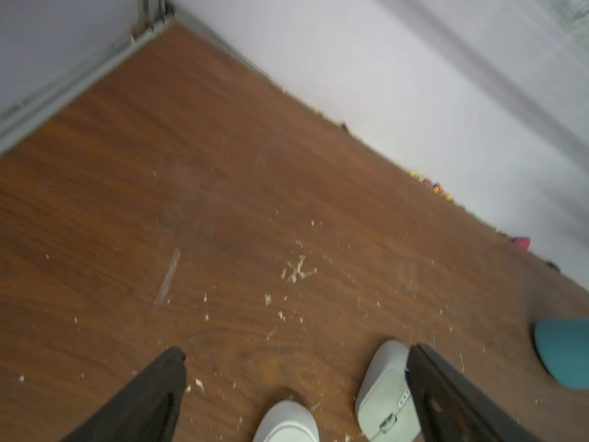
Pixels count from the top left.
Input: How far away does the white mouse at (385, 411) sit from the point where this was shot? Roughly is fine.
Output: 25 cm
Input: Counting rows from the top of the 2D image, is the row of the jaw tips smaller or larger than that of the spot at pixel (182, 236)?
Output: larger
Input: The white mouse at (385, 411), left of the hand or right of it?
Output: right
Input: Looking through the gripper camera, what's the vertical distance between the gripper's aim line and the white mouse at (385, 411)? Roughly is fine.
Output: down 19 cm
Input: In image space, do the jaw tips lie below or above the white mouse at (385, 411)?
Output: above
